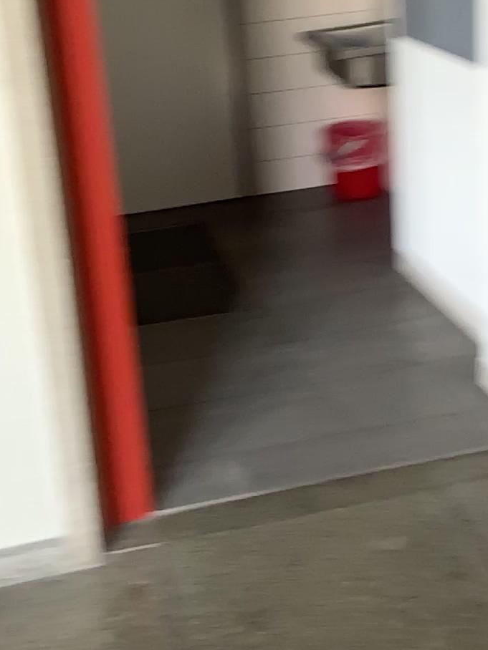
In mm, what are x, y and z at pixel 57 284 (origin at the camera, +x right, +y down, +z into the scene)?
(-380, -83, 2331)

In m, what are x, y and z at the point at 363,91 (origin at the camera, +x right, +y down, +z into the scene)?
(0.51, -1.00, 4.79)

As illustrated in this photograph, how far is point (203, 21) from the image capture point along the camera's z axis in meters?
4.60

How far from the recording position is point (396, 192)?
4118 mm

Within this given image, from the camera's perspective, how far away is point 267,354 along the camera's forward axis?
3.46 metres

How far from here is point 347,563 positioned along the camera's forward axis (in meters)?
2.50

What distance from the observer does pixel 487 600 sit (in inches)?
92.5

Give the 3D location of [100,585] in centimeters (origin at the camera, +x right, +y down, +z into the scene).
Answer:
(-30, 55, 249)

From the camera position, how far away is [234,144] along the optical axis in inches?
191

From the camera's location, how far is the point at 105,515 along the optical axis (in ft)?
8.59

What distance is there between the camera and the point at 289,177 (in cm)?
493

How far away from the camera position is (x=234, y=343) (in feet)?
11.7
